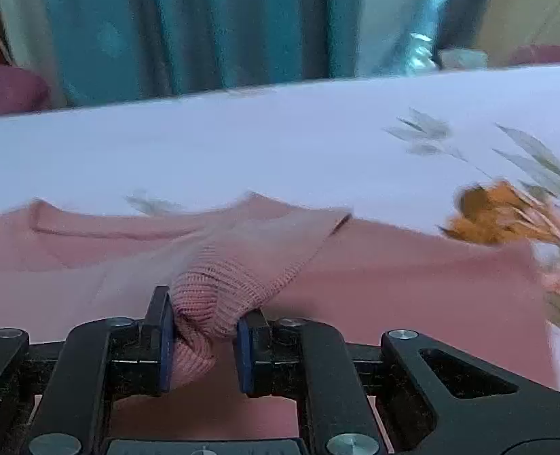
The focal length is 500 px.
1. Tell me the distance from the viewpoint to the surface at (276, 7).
1179 mm.
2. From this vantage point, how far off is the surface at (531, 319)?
261 mm.
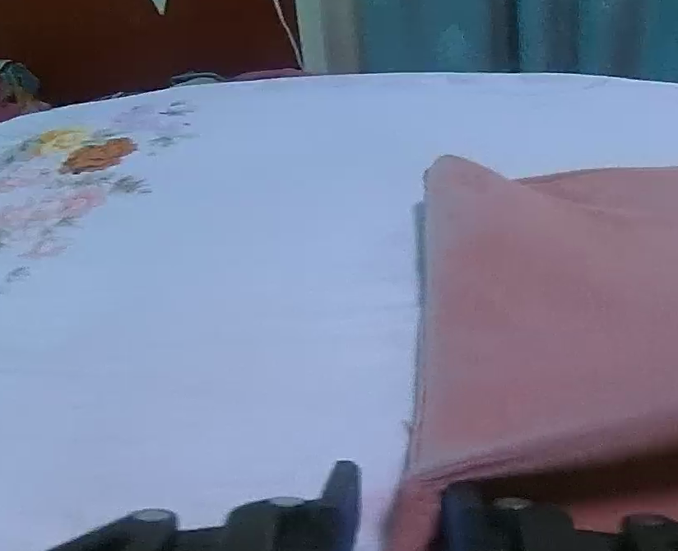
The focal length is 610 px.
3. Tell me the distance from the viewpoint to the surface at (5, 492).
172 mm.
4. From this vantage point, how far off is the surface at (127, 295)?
262 mm.
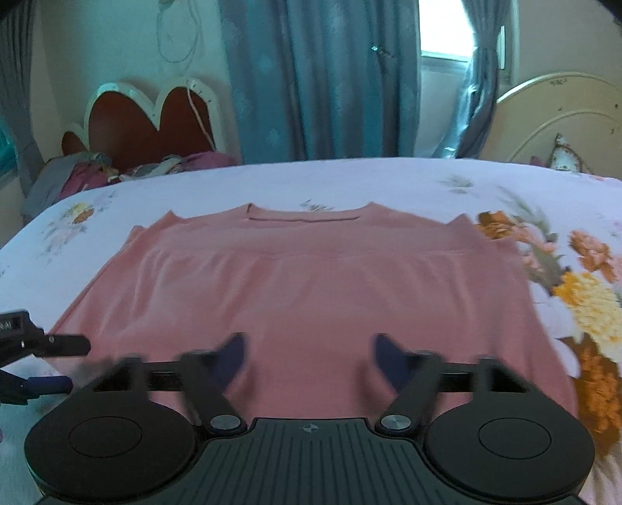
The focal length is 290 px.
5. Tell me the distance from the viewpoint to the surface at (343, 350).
212 mm.
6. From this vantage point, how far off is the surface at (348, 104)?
1112 mm.
